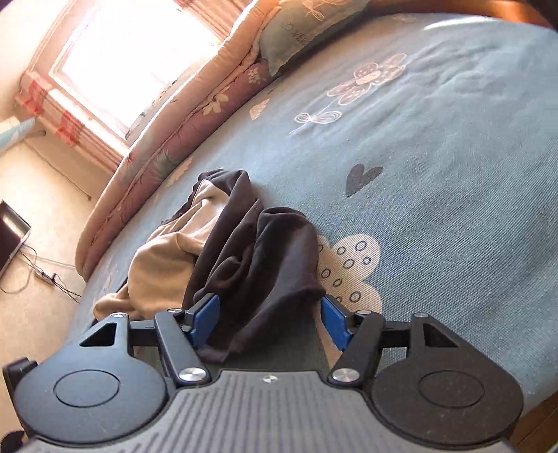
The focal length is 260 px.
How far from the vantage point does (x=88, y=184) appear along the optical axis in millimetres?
2346

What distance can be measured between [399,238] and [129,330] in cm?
16.8

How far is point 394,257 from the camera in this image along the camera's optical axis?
16.1 cm

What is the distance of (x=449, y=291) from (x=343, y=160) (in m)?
0.18

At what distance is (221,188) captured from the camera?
40.4 cm

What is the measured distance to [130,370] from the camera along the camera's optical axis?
5.3cm

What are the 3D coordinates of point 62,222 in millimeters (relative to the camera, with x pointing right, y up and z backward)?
(-1986, 164, -1887)

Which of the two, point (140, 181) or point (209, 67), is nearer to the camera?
point (209, 67)

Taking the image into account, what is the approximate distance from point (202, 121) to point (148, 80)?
1.93 meters

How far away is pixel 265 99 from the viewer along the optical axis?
66.6cm

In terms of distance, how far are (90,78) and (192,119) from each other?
2301 millimetres

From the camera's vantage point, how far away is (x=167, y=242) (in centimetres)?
28.9

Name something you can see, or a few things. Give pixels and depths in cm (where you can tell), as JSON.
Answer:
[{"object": "floor", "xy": [539, 425]}, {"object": "dark sleeve", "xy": [265, 265], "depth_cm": 19.1}, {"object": "bright window", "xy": [133, 52]}]

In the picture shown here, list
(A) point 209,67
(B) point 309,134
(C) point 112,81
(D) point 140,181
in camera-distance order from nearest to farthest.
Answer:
1. (B) point 309,134
2. (A) point 209,67
3. (D) point 140,181
4. (C) point 112,81

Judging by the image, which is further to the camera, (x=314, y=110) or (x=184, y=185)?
(x=184, y=185)

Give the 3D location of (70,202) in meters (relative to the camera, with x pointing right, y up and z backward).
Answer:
(-2.056, 0.377, -2.067)

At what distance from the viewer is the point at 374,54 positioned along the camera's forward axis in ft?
1.25

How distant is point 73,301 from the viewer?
1.62 m
